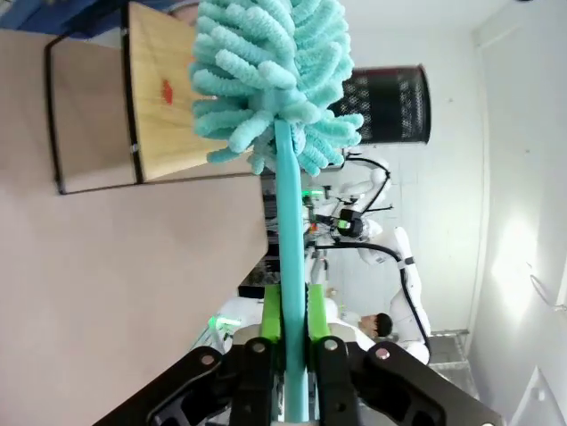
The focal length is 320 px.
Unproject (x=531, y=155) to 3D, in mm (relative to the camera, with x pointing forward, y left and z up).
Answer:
(2106, -2077, 486)

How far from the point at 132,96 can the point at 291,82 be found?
0.237 m

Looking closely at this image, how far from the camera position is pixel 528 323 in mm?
2102

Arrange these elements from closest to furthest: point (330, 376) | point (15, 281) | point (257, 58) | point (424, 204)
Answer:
point (330, 376) → point (257, 58) → point (15, 281) → point (424, 204)

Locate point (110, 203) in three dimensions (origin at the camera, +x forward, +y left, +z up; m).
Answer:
(0.456, 0.271, 0.016)

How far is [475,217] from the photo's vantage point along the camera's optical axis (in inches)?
137.23

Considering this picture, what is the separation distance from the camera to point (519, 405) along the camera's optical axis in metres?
1.900

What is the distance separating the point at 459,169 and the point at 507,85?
126.1 centimetres

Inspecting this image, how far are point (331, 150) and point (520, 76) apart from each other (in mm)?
3005

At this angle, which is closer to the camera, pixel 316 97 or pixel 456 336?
pixel 316 97

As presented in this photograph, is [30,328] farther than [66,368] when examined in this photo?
No

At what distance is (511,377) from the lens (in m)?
2.217

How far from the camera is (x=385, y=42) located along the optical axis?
3.207m

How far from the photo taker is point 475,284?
368.2 cm

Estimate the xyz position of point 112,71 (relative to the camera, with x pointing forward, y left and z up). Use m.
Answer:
(0.445, 0.281, 0.233)

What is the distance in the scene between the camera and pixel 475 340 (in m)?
3.486

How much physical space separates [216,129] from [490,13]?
11.258 feet

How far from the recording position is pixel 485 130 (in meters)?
3.168

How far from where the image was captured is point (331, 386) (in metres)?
0.085

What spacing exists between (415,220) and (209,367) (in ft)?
13.115

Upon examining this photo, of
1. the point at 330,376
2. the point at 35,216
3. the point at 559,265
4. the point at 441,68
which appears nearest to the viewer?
the point at 330,376

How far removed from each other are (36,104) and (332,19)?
0.385 metres

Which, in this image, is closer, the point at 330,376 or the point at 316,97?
the point at 330,376
